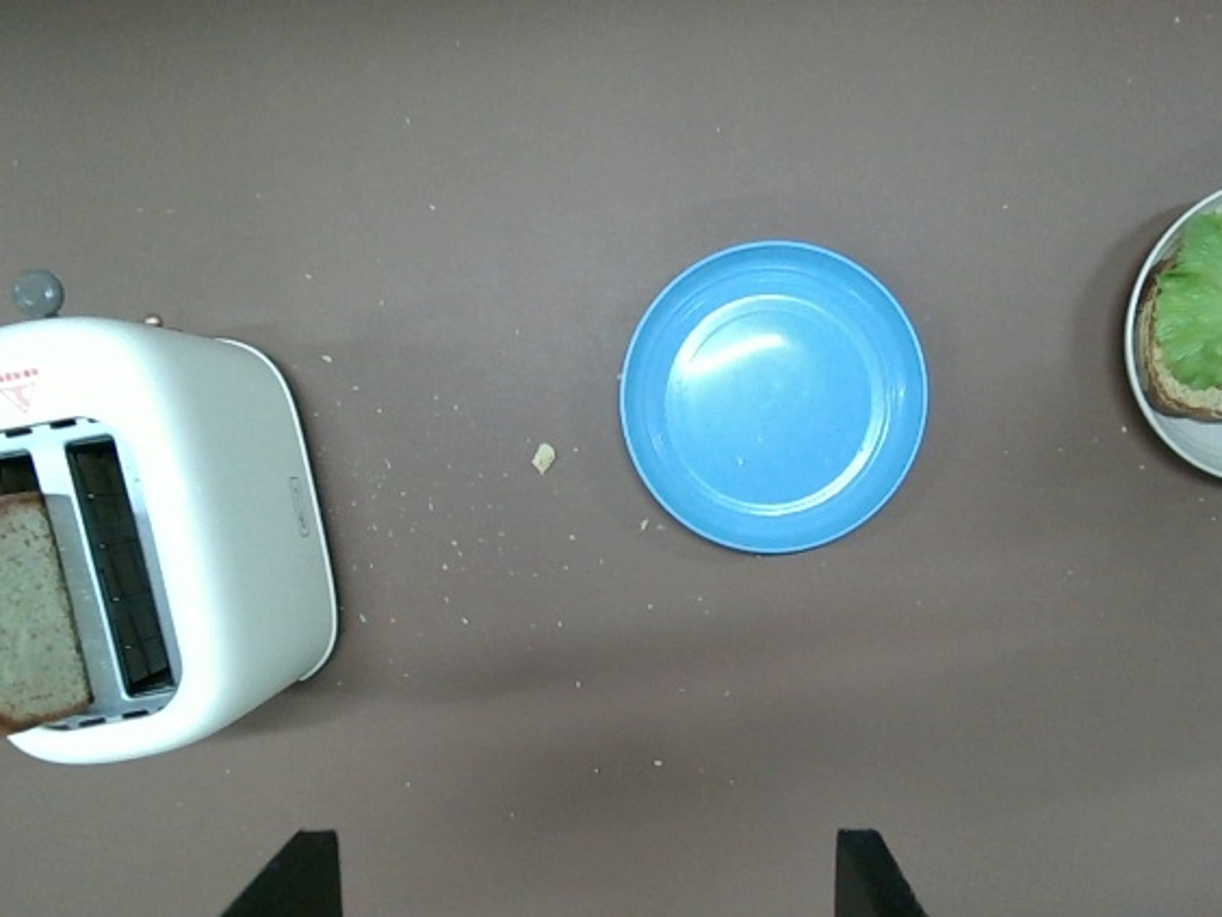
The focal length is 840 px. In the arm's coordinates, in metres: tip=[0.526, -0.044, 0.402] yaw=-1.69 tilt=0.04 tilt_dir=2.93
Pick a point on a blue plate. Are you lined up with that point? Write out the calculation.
Blue plate: pixel (774, 373)
Going straight down, the gripper lands at: (631, 544)
Gap right in the image ≈ 0.097 m
Gap up in the image ≈ 0.112 m
Image right, in the arm's axes = (cos(yaw), sin(yaw)) = (cos(-1.69), sin(-1.69)) = (-0.119, -0.993)
Image up, in the arm's axes = (-sin(yaw), cos(yaw)) = (0.993, -0.119)
Move = gap right × image right + gap up × image up = 0.097 × (-0.119, -0.993) + 0.112 × (0.993, -0.119) = (0.100, -0.110) m
Target = tip + move = (0.526, -0.044) + (0.100, -0.110) = (0.626, -0.154) m
Distance to move = √(0.100² + (-0.110)²) = 0.149 m
Lined up (within 0.02 m)? 0.149 ≥ 0.02, so no
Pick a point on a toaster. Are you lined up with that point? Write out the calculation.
Toaster: pixel (157, 438)
Going straight down, the gripper lands at: (631, 544)
Gap right in the image ≈ -0.224 m
Gap up in the image ≈ 0.081 m
Image right, in the arm's axes = (cos(yaw), sin(yaw)) = (cos(-1.69), sin(-1.69)) = (-0.119, -0.993)
Image up, in the arm's axes = (-sin(yaw), cos(yaw)) = (0.993, -0.119)
Move = gap right × image right + gap up × image up = -0.224 × (-0.119, -0.993) + 0.081 × (0.993, -0.119) = (0.107, 0.213) m
Target = tip + move = (0.526, -0.044) + (0.107, 0.213) = (0.633, 0.169) m
Distance to move = √(0.107² + 0.213²) = 0.238 m
Lined up (within 0.02 m)? 0.238 ≥ 0.02, so no
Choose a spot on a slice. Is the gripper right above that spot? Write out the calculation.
Slice: pixel (14, 660)
Going straight down, the gripper lands at: (631, 544)
Gap right in the image ≈ -0.273 m
Gap up in the image ≈ -0.016 m
Image right, in the arm's axes = (cos(yaw), sin(yaw)) = (cos(-1.69), sin(-1.69)) = (-0.119, -0.993)
Image up, in the arm's axes = (-sin(yaw), cos(yaw)) = (0.993, -0.119)
Move = gap right × image right + gap up × image up = -0.273 × (-0.119, -0.993) + (-0.016) × (0.993, -0.119) = (0.017, 0.273) m
Target = tip + move = (0.526, -0.044) + (0.017, 0.273) = (0.543, 0.229) m
Distance to move = √(0.017² + 0.273²) = 0.274 m
Lined up (within 0.02 m)? 0.274 ≥ 0.02, so no
